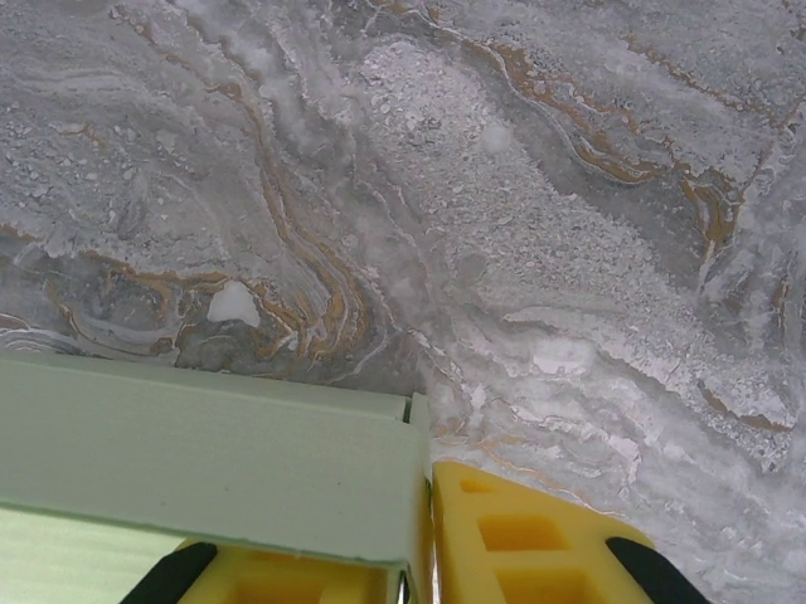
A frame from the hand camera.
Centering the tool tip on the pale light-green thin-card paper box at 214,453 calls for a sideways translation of 3.2 cm left.
